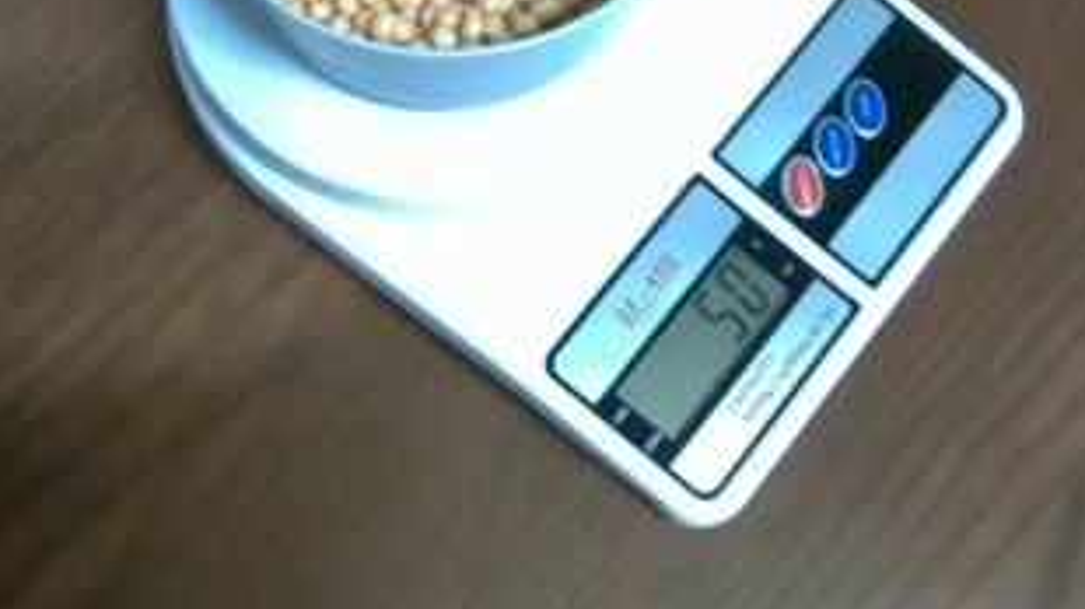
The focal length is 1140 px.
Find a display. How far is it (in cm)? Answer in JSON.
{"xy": [740, 299], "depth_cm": 29.4}
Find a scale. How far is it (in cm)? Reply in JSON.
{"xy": [663, 229], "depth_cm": 29.4}
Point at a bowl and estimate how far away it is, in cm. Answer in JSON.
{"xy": [400, 75], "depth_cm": 25.3}
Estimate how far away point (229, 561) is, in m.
0.299
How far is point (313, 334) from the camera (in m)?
0.312
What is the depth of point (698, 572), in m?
0.297
